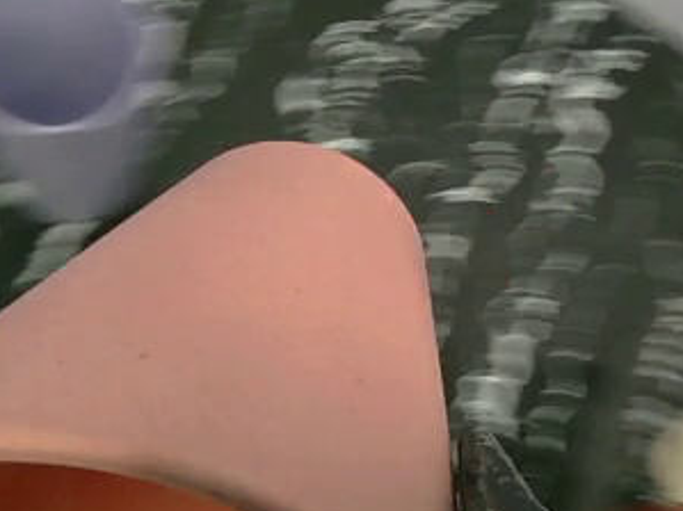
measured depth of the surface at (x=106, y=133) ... 15 in.
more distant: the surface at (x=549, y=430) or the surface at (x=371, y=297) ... The surface at (x=549, y=430).
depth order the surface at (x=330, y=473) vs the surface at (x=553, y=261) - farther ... The surface at (x=553, y=261).
